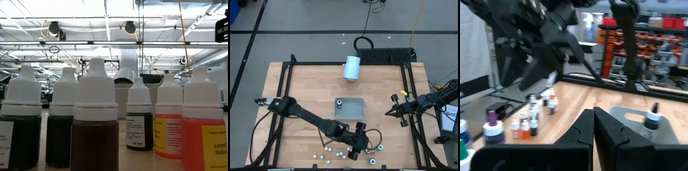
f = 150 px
Question: Can you see whether the black-capped tray bottle at column 651, row 118 or the surface at column 624, row 134 is farther from the camera? Format: JSON
Answer: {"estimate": "black-capped tray bottle at column 651, row 118"}

Question: Can you see whether the surface at column 663, row 61 or the surface at column 616, row 142 is farther from the camera? Format: JSON
Answer: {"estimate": "surface at column 663, row 61"}

Question: Can you see whether the surface at column 581, row 81 or the surface at column 513, row 100 is farther from the camera? Format: JSON
Answer: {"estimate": "surface at column 513, row 100"}

Question: Can you see whether the surface at column 553, row 114 or the surface at column 682, row 49 is farther from the camera? Format: JSON
Answer: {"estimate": "surface at column 682, row 49"}

